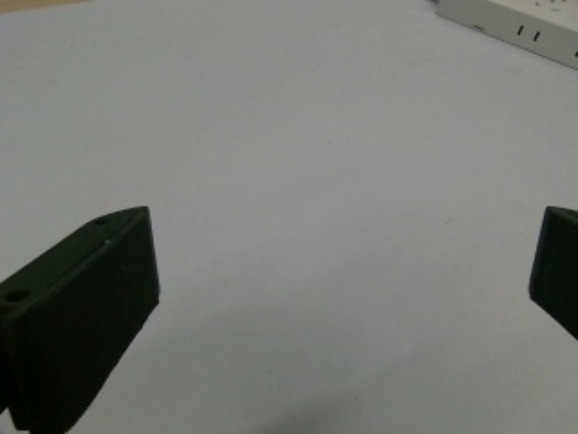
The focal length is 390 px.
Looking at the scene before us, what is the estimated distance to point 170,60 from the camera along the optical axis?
270 millimetres

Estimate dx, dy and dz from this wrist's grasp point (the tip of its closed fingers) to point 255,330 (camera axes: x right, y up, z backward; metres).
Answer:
(-0.031, -0.036, -0.040)

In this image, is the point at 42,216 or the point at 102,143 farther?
the point at 102,143

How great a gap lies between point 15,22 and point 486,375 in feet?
1.222

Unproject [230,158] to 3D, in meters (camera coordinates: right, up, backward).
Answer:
(-0.031, 0.031, -0.212)

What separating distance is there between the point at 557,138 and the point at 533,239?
8.7cm

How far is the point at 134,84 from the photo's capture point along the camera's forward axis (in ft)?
0.830

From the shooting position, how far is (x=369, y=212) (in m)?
0.189

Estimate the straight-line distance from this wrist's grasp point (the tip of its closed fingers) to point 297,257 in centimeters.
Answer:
6.3

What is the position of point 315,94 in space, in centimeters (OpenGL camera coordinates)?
(1.7, 7.7, -24.9)

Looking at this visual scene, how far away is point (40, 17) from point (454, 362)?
35.8 cm

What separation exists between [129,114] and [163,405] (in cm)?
16.5

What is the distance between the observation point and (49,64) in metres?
0.266

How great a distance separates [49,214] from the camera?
0.188 meters

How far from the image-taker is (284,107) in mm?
239

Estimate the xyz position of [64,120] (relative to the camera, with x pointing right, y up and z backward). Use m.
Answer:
(-0.127, 0.055, -0.231)

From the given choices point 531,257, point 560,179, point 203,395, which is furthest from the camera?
point 560,179

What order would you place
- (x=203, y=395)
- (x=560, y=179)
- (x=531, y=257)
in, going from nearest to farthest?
(x=203, y=395)
(x=531, y=257)
(x=560, y=179)

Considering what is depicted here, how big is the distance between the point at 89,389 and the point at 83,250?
2.4 centimetres

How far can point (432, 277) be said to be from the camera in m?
0.167

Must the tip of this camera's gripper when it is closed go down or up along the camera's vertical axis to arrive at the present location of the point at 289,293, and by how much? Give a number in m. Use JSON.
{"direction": "down", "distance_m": 0.024}

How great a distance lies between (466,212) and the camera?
18.9 cm

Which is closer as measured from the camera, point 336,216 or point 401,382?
point 401,382

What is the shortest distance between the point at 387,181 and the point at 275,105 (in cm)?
8.7

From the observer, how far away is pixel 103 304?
0.073m

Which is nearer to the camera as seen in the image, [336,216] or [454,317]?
[454,317]

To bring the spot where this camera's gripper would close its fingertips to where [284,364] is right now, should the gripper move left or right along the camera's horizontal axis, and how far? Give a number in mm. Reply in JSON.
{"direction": "left", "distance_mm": 20}
